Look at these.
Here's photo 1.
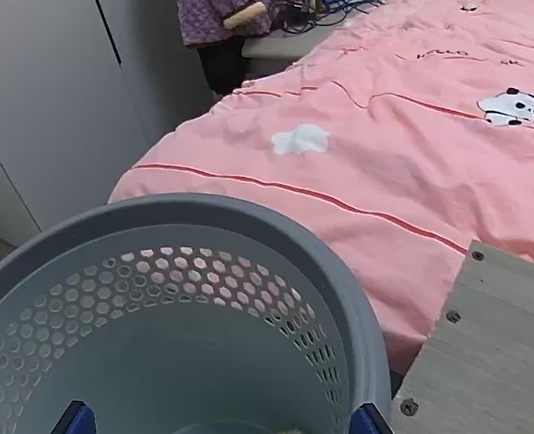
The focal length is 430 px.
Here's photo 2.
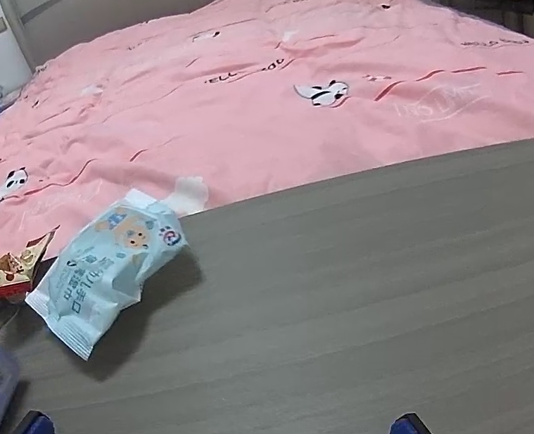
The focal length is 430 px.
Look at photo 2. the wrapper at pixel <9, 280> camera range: 252 mm
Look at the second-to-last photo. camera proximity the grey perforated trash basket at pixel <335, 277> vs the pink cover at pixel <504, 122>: the grey perforated trash basket
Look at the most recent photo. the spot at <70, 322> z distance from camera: 219 mm
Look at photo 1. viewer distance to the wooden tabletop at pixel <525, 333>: 188 mm
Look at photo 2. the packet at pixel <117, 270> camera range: 234 mm
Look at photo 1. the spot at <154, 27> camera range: 1361 mm
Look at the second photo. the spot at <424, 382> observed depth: 181 mm
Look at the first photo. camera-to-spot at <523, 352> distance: 180 mm
